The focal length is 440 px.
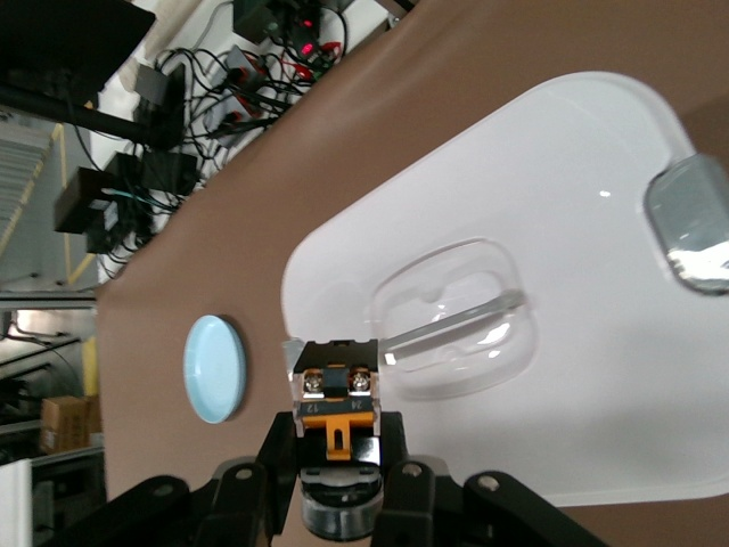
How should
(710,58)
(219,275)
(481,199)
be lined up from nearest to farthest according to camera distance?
(481,199)
(710,58)
(219,275)

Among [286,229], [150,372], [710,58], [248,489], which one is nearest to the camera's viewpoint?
[248,489]

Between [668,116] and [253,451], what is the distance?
682 millimetres

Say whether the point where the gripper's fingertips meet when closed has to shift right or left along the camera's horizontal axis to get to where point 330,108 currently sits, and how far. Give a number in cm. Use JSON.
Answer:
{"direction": "left", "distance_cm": 3.9}

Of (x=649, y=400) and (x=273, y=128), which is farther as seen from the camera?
(x=273, y=128)

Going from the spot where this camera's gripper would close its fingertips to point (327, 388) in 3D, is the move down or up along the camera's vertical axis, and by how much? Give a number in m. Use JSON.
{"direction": "up", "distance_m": 0.023}

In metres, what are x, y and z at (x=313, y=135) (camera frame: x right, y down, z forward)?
(-0.076, -0.200, 0.627)

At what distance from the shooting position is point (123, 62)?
31.90 inches

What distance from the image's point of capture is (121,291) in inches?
43.13

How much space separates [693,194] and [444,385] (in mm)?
177

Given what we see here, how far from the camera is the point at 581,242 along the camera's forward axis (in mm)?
242

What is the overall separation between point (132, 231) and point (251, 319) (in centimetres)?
50.0

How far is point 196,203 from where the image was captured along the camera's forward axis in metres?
0.852

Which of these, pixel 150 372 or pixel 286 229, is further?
pixel 150 372

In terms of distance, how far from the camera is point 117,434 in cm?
108.4

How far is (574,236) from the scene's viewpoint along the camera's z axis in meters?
0.245

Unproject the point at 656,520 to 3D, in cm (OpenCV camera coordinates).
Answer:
(22.6, 19.1, 34.1)

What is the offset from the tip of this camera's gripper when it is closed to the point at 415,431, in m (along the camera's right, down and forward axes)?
(0.045, 0.050, 0.147)

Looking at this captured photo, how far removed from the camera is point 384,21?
0.557 meters

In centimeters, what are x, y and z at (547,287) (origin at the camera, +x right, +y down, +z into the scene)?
(10.4, 0.7, 25.4)

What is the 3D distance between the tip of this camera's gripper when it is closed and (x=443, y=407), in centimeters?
15.0

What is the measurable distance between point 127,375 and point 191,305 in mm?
365

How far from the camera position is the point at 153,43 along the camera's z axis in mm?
1023

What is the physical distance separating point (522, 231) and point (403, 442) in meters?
0.172

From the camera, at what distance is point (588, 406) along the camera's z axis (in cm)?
23.6

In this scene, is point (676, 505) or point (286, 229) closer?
point (676, 505)

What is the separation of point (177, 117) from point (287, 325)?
721 millimetres
